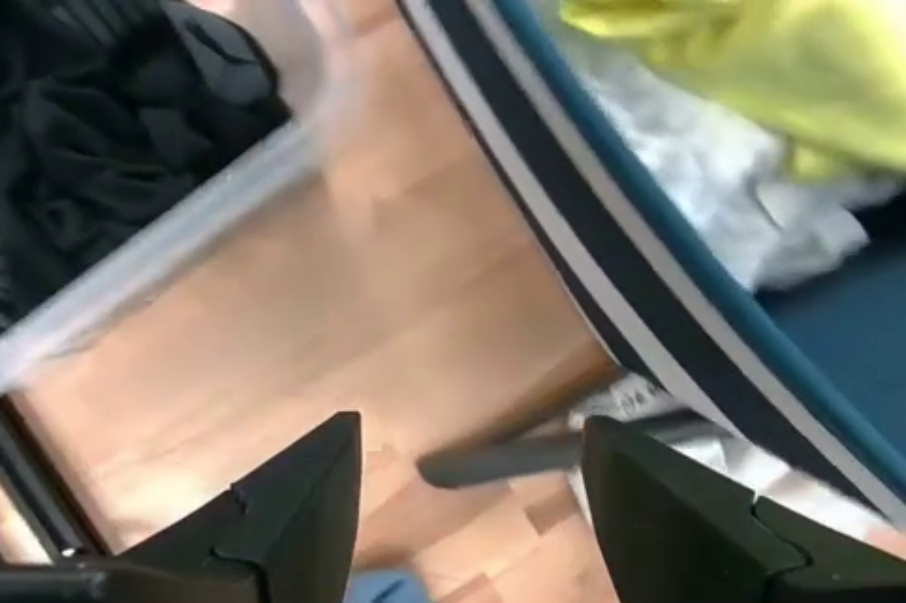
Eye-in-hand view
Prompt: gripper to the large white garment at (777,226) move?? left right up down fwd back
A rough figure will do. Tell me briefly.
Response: That's 168 mm to the right, 8 mm up and 206 mm forward.

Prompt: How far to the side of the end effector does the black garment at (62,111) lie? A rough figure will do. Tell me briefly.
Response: Looks like 159 mm to the left.

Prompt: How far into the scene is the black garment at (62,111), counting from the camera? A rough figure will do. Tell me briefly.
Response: The black garment at (62,111) sits about 252 mm away.

